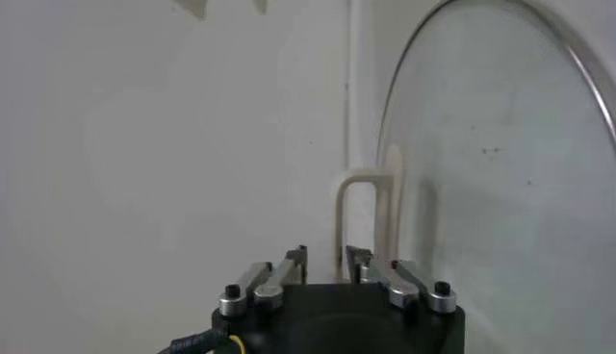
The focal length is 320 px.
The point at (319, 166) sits 62.8 cm from the camera.
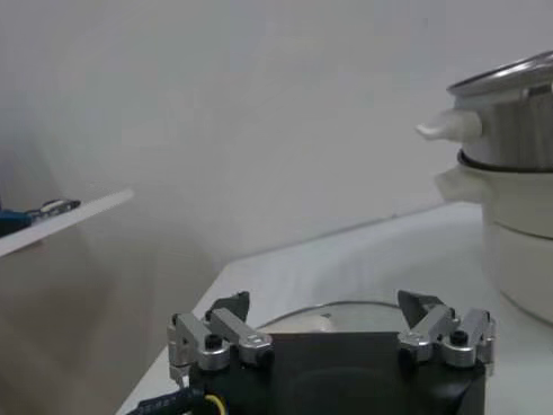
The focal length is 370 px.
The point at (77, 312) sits 91.9 cm from the camera.
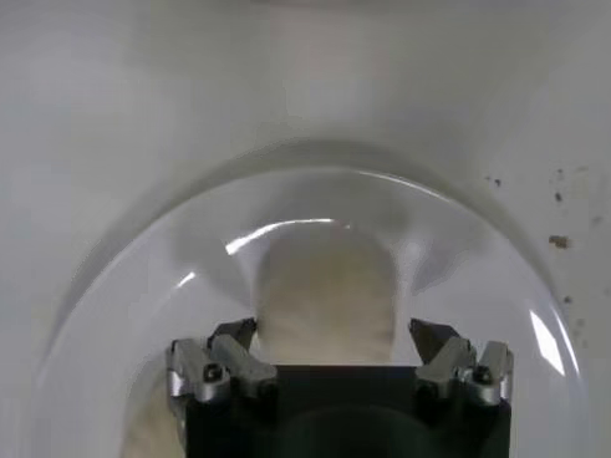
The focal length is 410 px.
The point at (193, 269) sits 23.6 cm from the camera.
